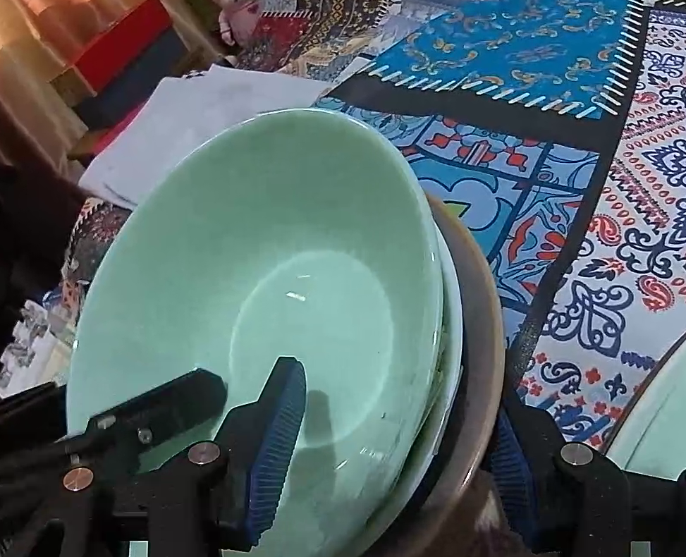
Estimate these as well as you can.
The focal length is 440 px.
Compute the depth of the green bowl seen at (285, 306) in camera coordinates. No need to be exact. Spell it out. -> Sixteen centimetres
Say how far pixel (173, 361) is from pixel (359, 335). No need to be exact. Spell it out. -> Eight centimetres
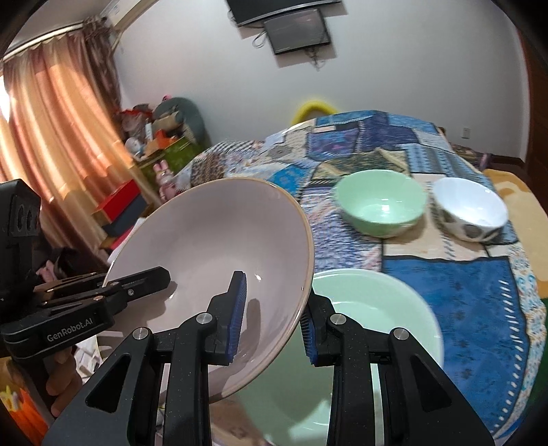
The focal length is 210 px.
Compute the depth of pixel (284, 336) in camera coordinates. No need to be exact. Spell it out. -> Seven centimetres
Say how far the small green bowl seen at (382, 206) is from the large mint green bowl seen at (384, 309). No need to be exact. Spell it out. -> Twenty centimetres
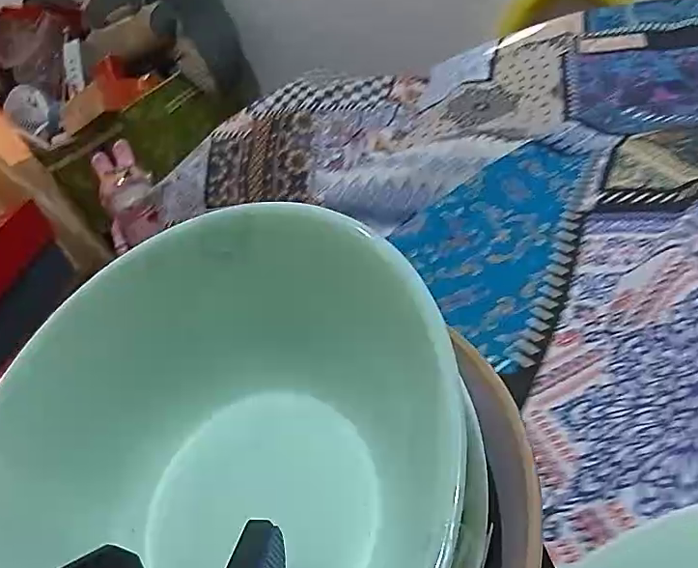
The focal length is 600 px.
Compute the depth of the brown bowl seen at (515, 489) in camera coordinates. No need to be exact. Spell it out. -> Ten centimetres
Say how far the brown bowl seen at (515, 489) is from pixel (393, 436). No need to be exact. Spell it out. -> Four centimetres
